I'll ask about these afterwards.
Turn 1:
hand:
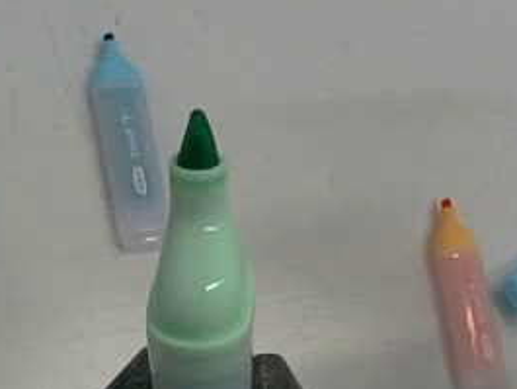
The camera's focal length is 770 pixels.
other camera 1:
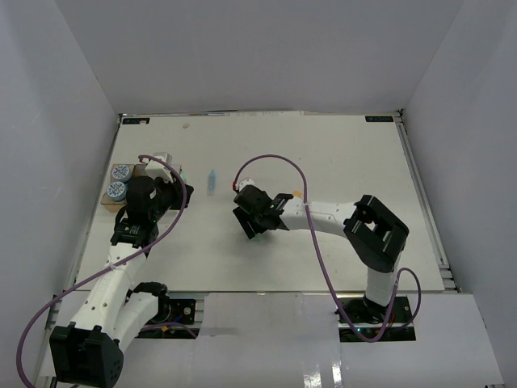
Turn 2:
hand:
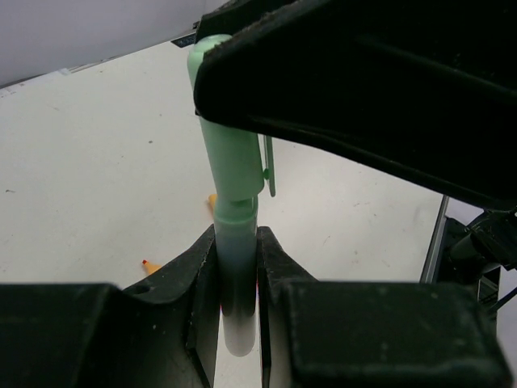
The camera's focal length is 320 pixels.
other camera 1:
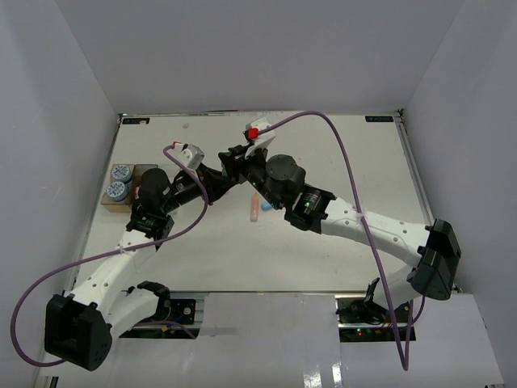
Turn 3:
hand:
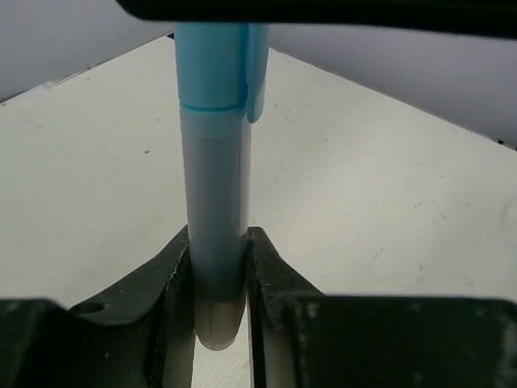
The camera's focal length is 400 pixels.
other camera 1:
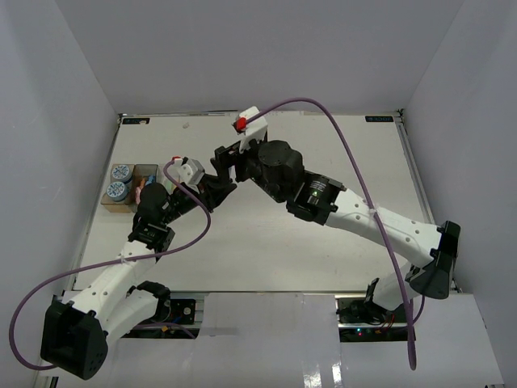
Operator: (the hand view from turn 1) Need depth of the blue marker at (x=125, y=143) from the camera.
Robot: 34.2 centimeters
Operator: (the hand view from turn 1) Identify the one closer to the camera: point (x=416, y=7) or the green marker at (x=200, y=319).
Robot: The green marker at (x=200, y=319)
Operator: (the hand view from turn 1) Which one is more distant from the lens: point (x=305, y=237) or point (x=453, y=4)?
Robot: Point (x=453, y=4)
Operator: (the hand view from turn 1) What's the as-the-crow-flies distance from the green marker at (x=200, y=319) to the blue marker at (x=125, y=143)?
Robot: 25.2 centimeters
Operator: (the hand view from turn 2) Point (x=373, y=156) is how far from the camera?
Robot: 7.5 centimeters
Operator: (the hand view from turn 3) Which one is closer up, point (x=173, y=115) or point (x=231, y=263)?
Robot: Point (x=231, y=263)
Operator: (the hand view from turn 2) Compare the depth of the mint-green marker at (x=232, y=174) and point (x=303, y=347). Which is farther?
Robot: The mint-green marker at (x=232, y=174)
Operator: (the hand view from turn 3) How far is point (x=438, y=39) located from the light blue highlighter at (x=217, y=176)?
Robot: 72.3 centimeters
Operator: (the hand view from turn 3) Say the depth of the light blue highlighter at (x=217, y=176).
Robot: 9.2 centimeters
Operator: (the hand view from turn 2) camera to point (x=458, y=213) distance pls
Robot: 62.6 centimeters
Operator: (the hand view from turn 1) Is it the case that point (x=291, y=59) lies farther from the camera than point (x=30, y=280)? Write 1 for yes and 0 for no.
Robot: 1
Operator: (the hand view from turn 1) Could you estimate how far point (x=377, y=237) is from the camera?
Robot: 37.7 centimeters
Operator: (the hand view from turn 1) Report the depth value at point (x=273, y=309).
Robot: 34.5 centimeters
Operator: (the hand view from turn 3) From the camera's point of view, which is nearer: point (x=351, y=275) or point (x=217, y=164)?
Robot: Point (x=217, y=164)
